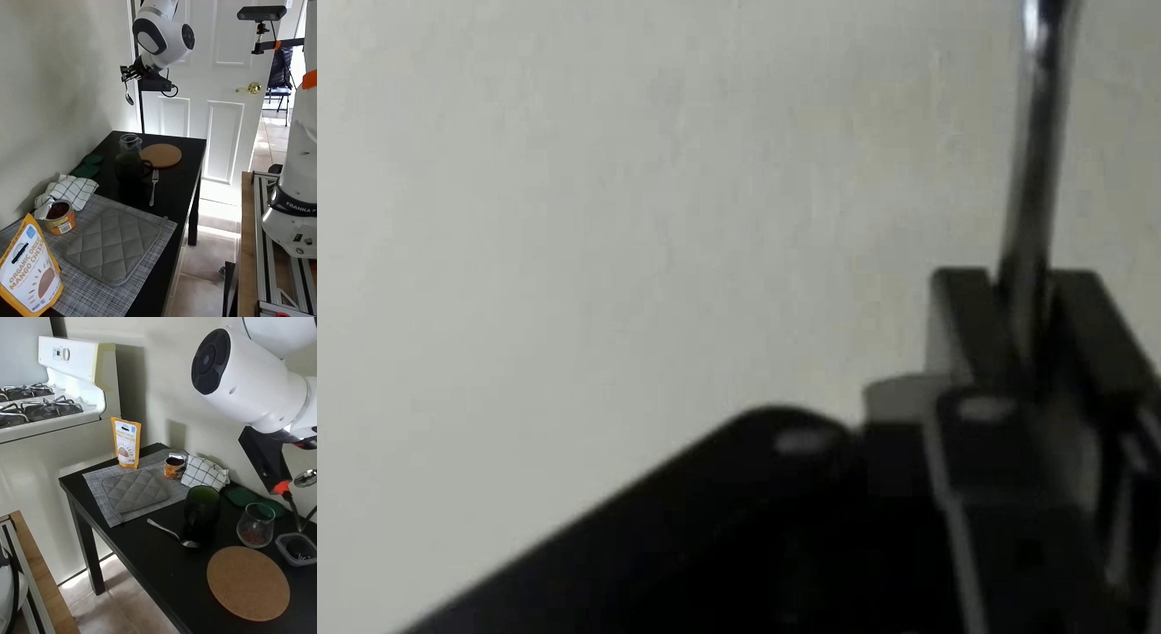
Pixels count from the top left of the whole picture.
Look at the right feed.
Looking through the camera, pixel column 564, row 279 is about 0.434 meters away.
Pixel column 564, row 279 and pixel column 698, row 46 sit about 0.093 meters from each other.
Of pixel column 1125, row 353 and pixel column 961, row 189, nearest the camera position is pixel column 1125, row 353.
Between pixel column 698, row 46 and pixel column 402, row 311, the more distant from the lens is pixel column 402, row 311.
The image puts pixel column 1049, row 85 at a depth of 0.163 meters.
